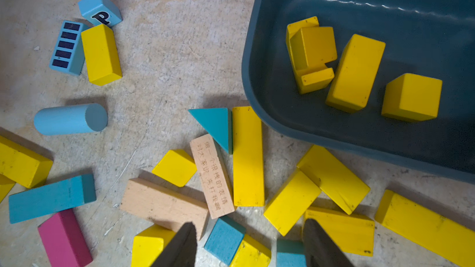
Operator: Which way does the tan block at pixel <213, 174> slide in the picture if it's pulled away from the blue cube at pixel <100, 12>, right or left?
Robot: right
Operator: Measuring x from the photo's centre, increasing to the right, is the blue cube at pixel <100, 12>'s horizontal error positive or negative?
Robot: negative
